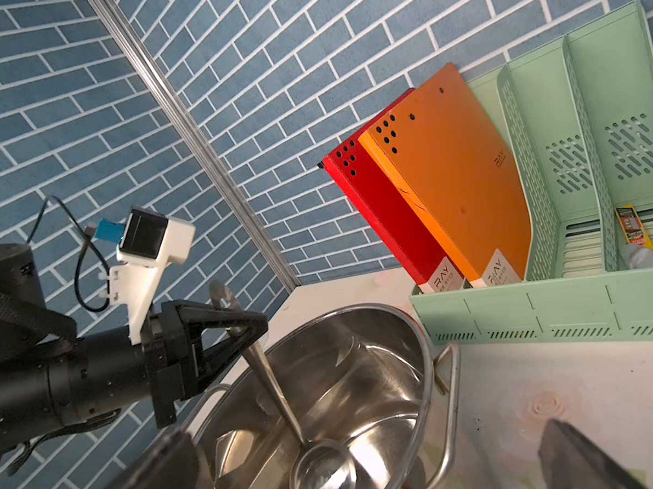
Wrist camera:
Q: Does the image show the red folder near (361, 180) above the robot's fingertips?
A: yes
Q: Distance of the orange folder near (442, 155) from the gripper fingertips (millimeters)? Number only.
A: 408
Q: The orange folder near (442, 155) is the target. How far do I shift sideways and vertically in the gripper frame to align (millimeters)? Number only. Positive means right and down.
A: [102, 40]
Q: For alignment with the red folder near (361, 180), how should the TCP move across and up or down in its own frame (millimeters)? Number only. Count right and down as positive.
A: [1, 69]
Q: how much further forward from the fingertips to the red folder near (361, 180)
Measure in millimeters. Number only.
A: 384
